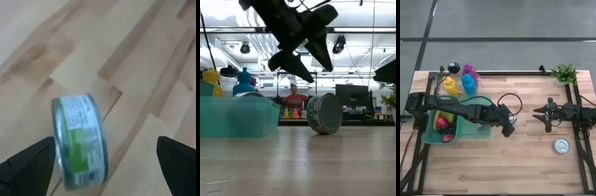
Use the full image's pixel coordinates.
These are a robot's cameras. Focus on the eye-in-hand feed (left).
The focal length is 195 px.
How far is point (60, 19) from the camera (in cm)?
27.6
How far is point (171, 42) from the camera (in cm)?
30.8
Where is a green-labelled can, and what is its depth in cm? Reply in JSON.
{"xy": [78, 139], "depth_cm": 14.3}
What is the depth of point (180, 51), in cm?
30.5
